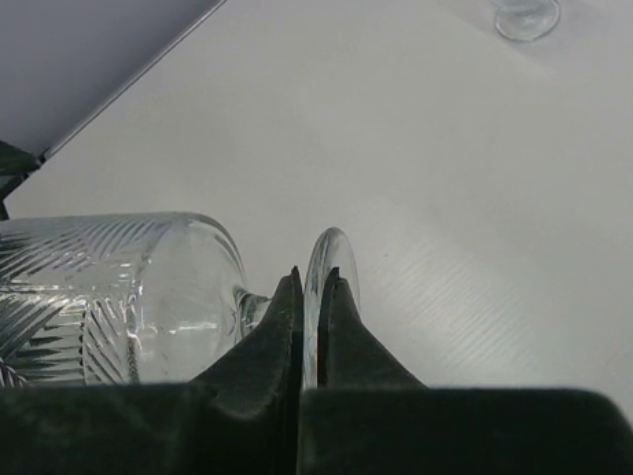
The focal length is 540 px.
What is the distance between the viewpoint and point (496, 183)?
420mm

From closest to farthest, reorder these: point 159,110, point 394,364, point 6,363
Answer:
point 394,364, point 6,363, point 159,110

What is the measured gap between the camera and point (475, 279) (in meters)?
0.398

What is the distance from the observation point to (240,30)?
616 mm

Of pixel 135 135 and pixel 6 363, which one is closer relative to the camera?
pixel 6 363

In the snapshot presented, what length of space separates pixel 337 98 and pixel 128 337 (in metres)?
0.414

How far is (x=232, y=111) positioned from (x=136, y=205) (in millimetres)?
140

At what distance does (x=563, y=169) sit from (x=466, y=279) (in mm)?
114

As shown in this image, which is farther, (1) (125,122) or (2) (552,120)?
(1) (125,122)

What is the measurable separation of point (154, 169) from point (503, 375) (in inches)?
15.97

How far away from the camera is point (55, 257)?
157mm

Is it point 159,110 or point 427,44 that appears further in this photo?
point 159,110

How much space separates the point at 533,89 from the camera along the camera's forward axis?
438 mm

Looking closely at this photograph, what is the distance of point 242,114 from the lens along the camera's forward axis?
0.561m

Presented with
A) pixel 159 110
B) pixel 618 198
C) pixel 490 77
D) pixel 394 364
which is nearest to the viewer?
pixel 394 364

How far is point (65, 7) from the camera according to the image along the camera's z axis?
0.611 meters

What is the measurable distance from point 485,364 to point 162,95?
18.23 inches

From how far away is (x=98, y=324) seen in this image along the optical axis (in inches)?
5.69

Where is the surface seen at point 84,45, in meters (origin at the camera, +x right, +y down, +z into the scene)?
(-0.278, -0.230, 0.649)

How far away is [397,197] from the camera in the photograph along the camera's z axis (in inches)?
17.75

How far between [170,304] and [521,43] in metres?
0.424

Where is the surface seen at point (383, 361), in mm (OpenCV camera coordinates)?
(11, 21, 90)

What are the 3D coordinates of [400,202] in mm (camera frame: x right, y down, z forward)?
(70, -29, 447)
